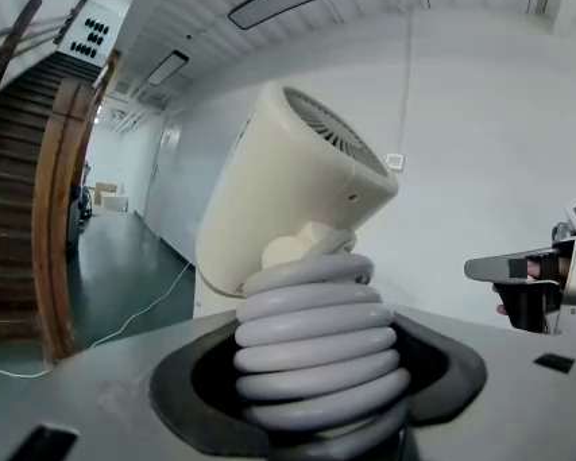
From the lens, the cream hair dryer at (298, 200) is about 82mm away.
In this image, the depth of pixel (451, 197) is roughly 791mm.
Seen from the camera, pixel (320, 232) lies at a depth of 86mm.
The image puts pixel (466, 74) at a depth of 669mm.
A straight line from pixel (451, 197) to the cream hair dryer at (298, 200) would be 1062mm long.
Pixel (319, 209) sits 84mm from the camera.
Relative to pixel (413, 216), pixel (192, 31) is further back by 636mm.
